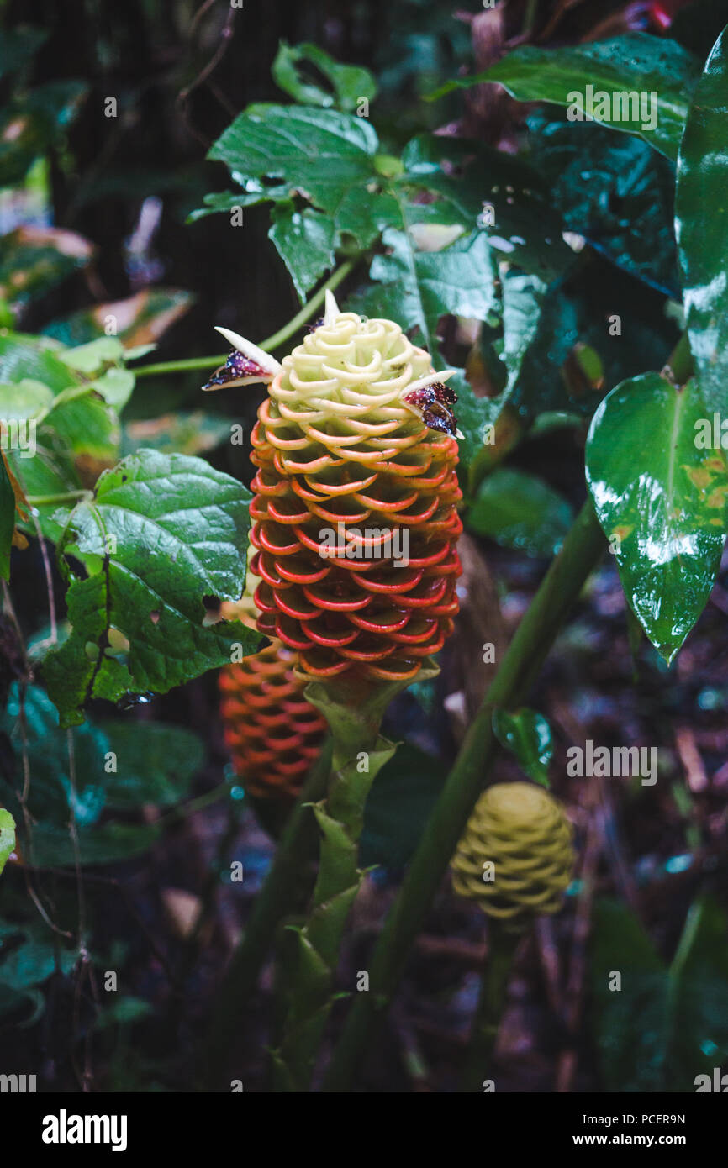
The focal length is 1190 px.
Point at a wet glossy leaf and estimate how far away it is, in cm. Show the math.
Location: (150, 581)
Edges: (77, 723), (199, 459)
Size in the image = sqrt((199 - 77)^2 + (723 - 459)^2) = 291 px
Real size: about 13.1 cm
Distance = focal length * real size / size in the image = 1190 * 13.1 / 291 = 53.6 cm
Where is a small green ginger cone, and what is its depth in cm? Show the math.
Location: (514, 854)
Edges: (507, 930), (523, 782)
Size in the image = sqrt((523 - 507)^2 + (930 - 782)^2) = 149 px
Real size: about 8.2 cm
Distance = focal length * real size / size in the image = 1190 * 8.2 / 149 = 65.5 cm
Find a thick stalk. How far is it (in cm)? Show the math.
Location: (464, 790)
Edges: (329, 1089), (590, 505)
Size in the image = sqrt((590 - 329)^2 + (1089 - 505)^2) = 640 px
Real size: about 33.2 cm
Distance = focal length * real size / size in the image = 1190 * 33.2 / 640 = 61.7 cm
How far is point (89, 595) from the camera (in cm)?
53.3
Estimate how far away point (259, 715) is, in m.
0.678
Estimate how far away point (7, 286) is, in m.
0.842
